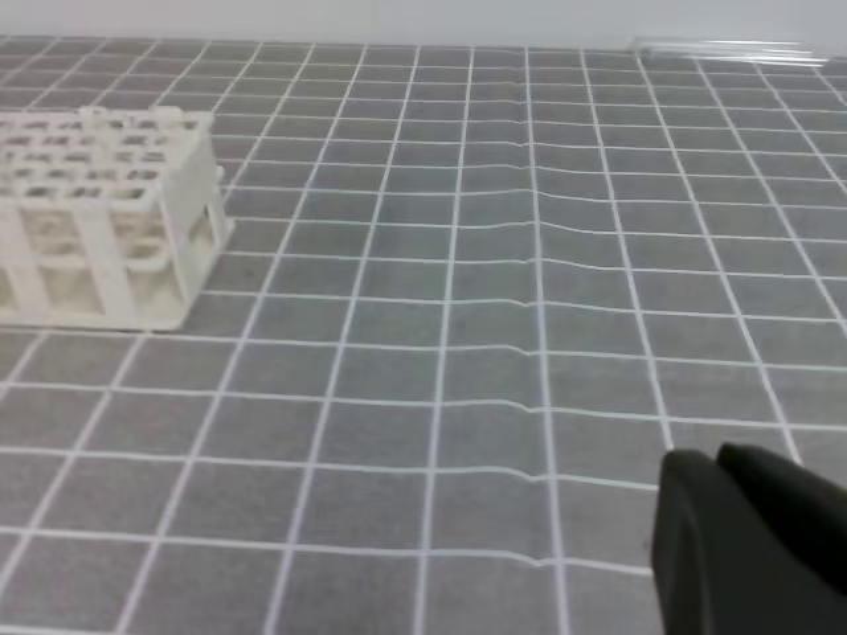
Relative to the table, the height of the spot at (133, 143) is 6 cm.
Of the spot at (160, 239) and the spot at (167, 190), the spot at (167, 190) is higher.
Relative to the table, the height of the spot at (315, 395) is 0 cm.
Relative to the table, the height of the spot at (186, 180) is 6 cm.
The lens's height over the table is 23 cm.
